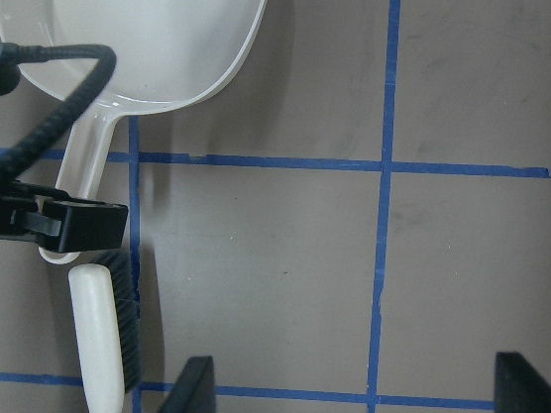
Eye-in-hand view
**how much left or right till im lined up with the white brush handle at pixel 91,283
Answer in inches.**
Left 8.5 in.

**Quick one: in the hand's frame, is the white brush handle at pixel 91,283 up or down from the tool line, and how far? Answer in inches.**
Down 1.6 in.

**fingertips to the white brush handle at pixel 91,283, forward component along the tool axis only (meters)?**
~0.245 m.

